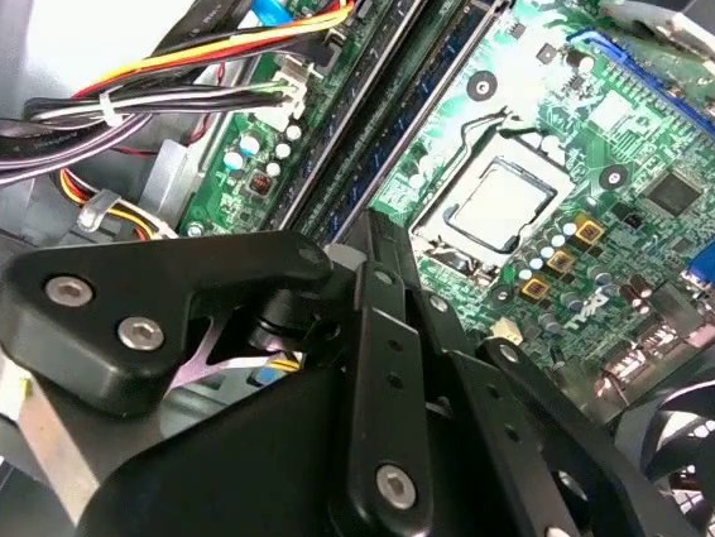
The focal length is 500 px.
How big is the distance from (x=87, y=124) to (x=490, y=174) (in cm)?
15.4

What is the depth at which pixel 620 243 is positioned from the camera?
244mm

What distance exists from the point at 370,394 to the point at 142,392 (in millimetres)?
34

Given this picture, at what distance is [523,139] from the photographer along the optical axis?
210 mm

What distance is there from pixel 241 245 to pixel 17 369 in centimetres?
4.8

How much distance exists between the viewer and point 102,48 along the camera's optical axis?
20.1 cm

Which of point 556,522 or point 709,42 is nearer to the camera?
point 556,522

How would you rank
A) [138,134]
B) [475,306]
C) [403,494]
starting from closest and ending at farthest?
1. [403,494]
2. [138,134]
3. [475,306]

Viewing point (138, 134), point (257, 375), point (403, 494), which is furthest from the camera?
point (257, 375)

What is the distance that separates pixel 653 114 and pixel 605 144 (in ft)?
0.068

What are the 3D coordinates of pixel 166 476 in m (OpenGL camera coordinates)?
(-0.023, -0.025, -0.059)

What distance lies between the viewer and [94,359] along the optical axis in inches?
2.61

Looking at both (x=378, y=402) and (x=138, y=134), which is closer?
(x=378, y=402)

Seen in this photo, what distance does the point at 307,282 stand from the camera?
4.38 inches

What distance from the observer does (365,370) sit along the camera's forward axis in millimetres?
83

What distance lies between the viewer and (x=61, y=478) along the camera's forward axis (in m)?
0.068

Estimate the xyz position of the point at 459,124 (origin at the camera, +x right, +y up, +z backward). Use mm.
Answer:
(42, 59, -208)

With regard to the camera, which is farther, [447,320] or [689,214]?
[689,214]

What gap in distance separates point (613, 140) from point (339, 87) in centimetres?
11.8

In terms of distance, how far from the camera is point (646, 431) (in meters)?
0.225

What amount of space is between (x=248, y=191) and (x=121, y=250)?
13.8 centimetres

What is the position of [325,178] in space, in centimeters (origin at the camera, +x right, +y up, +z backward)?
(-1.4, 3.8, -21.4)

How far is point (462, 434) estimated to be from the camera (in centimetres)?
8.9
